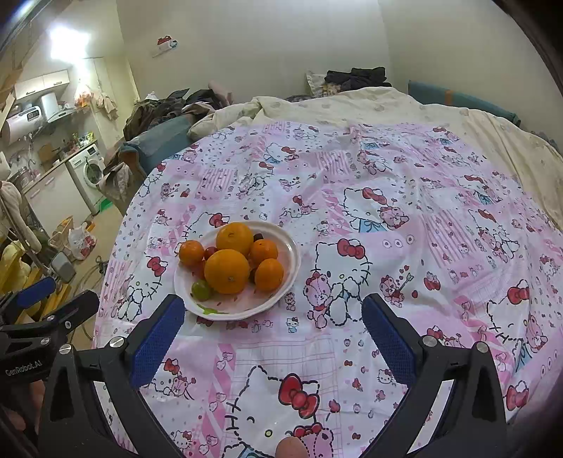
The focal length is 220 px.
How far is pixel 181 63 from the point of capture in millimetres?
1144

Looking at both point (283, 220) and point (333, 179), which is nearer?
point (283, 220)

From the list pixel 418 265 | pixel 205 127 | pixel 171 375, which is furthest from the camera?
pixel 205 127

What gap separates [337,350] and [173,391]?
20.2 cm

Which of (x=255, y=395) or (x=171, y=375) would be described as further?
(x=171, y=375)

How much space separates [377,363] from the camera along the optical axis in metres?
0.181

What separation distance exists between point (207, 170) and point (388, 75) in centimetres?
157.9

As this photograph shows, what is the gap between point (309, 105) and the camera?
1.101 m

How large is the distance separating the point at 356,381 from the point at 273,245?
0.224m

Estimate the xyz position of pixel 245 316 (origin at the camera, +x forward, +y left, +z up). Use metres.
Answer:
(0.245, 0.032, -0.097)

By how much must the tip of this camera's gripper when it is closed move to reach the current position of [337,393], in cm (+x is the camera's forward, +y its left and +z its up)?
(3.4, -6.2, -11.8)

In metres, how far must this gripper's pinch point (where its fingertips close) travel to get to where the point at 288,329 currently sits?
0.142

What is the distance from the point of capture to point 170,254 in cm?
37.4

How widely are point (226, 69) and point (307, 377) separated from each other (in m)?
1.734

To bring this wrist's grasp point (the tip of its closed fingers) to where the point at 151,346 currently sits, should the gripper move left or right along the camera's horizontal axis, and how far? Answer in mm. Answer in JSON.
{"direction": "left", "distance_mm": 51}

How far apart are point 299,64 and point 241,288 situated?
1.641m

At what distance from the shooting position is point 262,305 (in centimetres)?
25.7

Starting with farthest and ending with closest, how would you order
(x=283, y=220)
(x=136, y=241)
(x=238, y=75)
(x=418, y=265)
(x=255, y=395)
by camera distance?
(x=238, y=75)
(x=136, y=241)
(x=283, y=220)
(x=418, y=265)
(x=255, y=395)

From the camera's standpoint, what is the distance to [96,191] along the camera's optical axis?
2030mm

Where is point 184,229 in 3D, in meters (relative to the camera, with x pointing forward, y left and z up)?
(0.429, 0.185, 0.012)

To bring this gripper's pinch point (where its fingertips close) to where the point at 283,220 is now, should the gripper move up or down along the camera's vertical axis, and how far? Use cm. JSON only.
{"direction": "up", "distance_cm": 6.2}

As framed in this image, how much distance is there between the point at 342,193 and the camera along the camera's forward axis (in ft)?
1.399

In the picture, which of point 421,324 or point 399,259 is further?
point 399,259

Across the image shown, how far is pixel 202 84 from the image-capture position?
4.136ft

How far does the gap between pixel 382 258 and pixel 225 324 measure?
23.5cm

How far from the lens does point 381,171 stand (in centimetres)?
43.4

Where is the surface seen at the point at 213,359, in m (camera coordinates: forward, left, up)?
(0.228, 0.072, -0.152)
